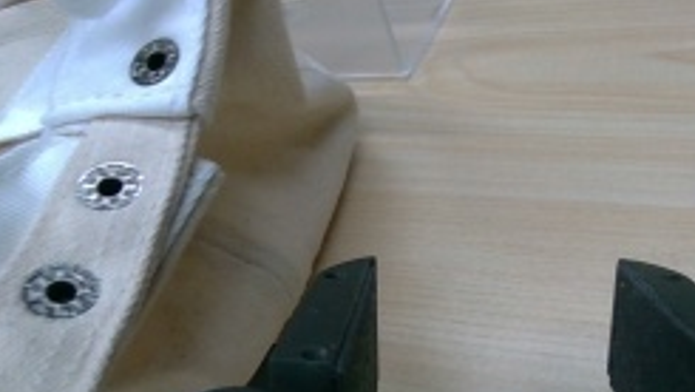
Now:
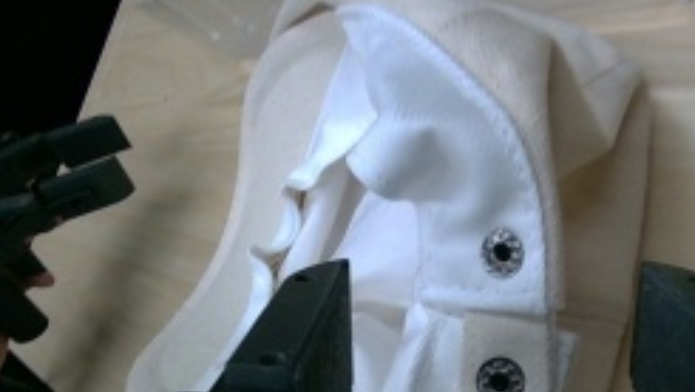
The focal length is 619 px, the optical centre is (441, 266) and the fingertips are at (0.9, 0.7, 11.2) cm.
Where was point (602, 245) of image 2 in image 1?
[283, 205]
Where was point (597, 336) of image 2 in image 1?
[260, 287]
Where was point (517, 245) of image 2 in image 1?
[174, 51]
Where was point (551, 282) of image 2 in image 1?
[203, 83]
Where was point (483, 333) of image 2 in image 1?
[106, 139]
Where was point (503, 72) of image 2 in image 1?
out of view
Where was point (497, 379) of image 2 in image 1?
[107, 183]
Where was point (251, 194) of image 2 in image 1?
out of view
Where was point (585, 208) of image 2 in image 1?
[273, 173]
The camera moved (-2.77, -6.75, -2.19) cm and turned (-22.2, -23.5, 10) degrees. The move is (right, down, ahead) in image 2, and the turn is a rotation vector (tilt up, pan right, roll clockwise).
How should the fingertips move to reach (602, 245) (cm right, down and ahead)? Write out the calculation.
Match in image 1: (283, 205)
Lens distortion: small
Corrected for the turn = (283, 205) rotated by (22.2, 23.5, -10) degrees = (508, -49)
Disparity in y = -49 − 245 = -294 px
Pixels from centre = -49 − 266 = -315 px
Depth = (focal length × move down − pixels from centre × move ahead) / disparity = (619 × (-6.75) − (-315) × (-2.19)) / (-294) = (-4178.25 − 689.85) / (-294) = -4868.1 / (-294) = 16.6 cm
Right of the camera = (x − centre x) × depth / focal length = (602 − 441) × 16.6 / 619 = 4.3 cm
Down from the camera = (y − centre y) × depth / focal length = (245 − 266) × 16.6 / 619 = -0.6 cm
From the fingertips = (right, down, depth) − fingertips = (4.3, -0.6, 16.6) − (0.9, 0.7, 11.2) = (3.4, -1.3, 5.4) cm
Would closing now pinch that exact spot? no
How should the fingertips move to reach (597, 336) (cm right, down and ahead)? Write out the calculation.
Match in image 1: (260, 287)
Lens distortion: small
Corrected for the turn = (260, 287) rotated by (22.2, 23.5, -10) degrees = (503, 49)
Disparity in y = 49 − 336 = -287 px
Pixels from centre = 49 − 266 = -217 px
Depth = (focal length × move down − pixels from centre × move ahead) / disparity = (619 × (-6.75) − (-217) × (-2.19)) / (-287) = (-4178.25 − 475.23) / (-287) = -4653.48 / (-287) = 16.2 cm
Right of the camera = (x − centre x) × depth / focal length = (597 − 441) × 16.2 / 619 = 4.1 cm
Down from the camera = (y − centre y) × depth / focal length = (336 − 266) × 16.2 / 619 = 1.8 cm
From the fingertips = (right, down, depth) − fingertips = (4.1, 1.8, 16.2) − (0.9, 0.7, 11.2) = (3.2, 1.1, 5.0) cm
Would closing now pinch that exact spot? no
